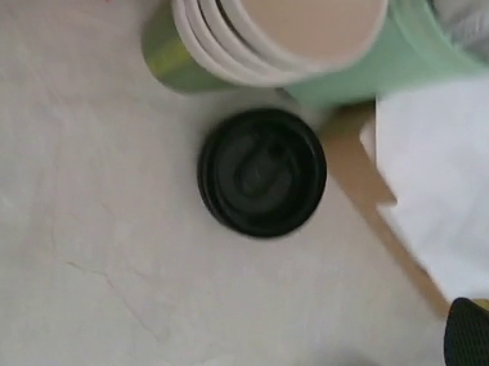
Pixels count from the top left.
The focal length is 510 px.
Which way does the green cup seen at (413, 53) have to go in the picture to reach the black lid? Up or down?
down

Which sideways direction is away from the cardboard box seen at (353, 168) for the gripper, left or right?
left

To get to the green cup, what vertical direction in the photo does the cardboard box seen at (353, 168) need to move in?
up

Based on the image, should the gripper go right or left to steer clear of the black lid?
left

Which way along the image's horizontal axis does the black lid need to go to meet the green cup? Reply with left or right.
right

